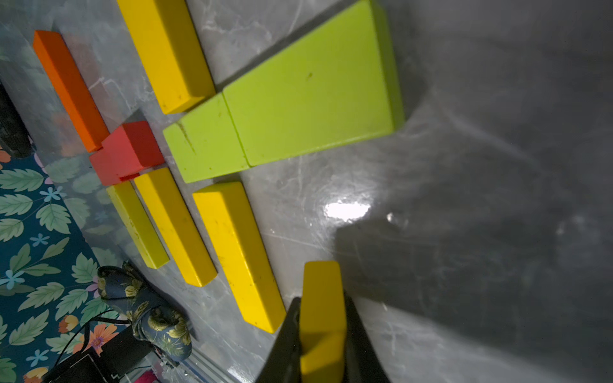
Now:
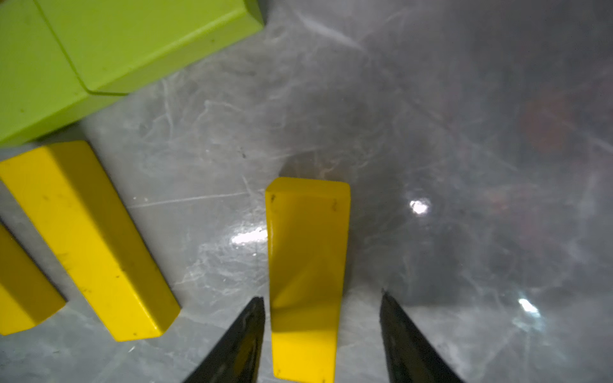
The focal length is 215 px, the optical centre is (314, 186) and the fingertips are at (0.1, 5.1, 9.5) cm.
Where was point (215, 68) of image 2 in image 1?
[346, 151]
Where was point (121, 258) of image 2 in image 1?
[254, 272]
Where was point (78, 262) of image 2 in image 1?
[229, 265]
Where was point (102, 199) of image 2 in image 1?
[246, 228]
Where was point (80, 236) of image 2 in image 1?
[232, 251]
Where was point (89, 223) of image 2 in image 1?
[238, 246]
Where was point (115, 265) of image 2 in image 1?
[250, 276]
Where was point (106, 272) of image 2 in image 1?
[244, 279]
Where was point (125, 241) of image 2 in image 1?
[257, 260]
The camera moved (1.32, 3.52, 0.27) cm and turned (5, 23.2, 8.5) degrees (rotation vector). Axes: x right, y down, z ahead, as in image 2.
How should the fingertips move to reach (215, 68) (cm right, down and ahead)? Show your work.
Match in image 1: (346, 151)
Lens distortion: small
With the camera's turn undone = (346, 151) rotated by (-5, -23.2, -8.5) degrees = (254, 172)
Shift in y = 172 - 68 = 104 px
Pixels from centre = 172 - 186 = -14 px
Depth = (focal length * move down - pixels from centre * move ahead) / shift = (215 * 3.52 - (-14) * 0.27) / 104 = (756.8 - (-3.78)) / 104 = 760.58 / 104 = 7.3 cm
Right of the camera: about -3.4 cm
Down from the camera: about -3.8 cm
Offset = (right, down, depth) - fingertips = (-3.4, -3.8, 7.3) - (0.1, 5.1, 9.5) = (-3.5, -8.9, -2.2) cm
Between the fingers? no
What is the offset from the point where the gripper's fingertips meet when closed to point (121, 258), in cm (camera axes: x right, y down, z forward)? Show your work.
Match in image 1: (254, 272)
Lens distortion: small
With the camera's turn undone = (254, 272) rotated by (-5, -23.2, -8.5) degrees = (156, 335)
Shift in y = 335 - 258 = 77 px
Pixels from centre = 335 - 186 = 149 px
Depth = (focal length * move down - pixels from centre * move ahead) / shift = (215 * 3.52 - 149 * 0.27) / 77 = (756.8 - 40.23) / 77 = 716.57 / 77 = 9.3 cm
Right of the camera: about -8.4 cm
Down from the camera: about 2.9 cm
Offset = (right, down, depth) - fingertips = (-8.4, 2.9, 9.3) - (0.1, 5.1, 9.5) = (-8.5, -2.2, -0.2) cm
Between the fingers? no
